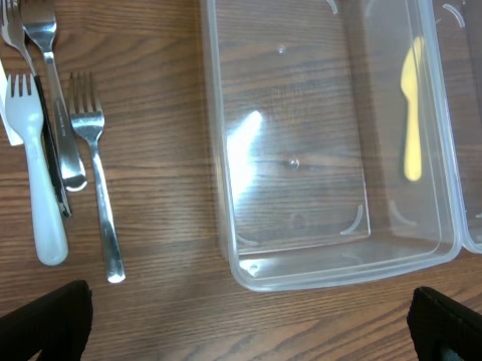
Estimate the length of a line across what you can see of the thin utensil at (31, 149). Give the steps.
True size ≈ 15.7 cm
Endpoints: (17, 76), (54, 265)
Apparent size = √((54 − 17)² + (265 − 76)²) = 193 px
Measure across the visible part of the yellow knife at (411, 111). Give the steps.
True size ≈ 11.9 cm
Endpoints: (411, 181), (412, 46)
Apparent size = √((412 − 411)² + (181 − 46)²) = 135 px
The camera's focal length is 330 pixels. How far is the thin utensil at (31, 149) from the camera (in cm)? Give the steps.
Depth = focal length × true size / apparent size = 330 × 15.7 / 193 = 26.8 cm
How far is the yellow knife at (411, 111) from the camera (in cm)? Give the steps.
Depth = focal length × true size / apparent size = 330 × 11.9 / 135 = 29.1 cm
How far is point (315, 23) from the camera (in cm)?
35.7
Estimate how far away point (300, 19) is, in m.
0.352
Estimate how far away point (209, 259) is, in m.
0.293
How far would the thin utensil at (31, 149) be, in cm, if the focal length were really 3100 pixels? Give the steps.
Depth = focal length × true size / apparent size = 3100 × 15.7 / 193 = 252.2 cm
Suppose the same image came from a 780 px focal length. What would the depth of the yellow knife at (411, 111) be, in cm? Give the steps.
Depth = focal length × true size / apparent size = 780 × 11.9 / 135 = 68.8 cm
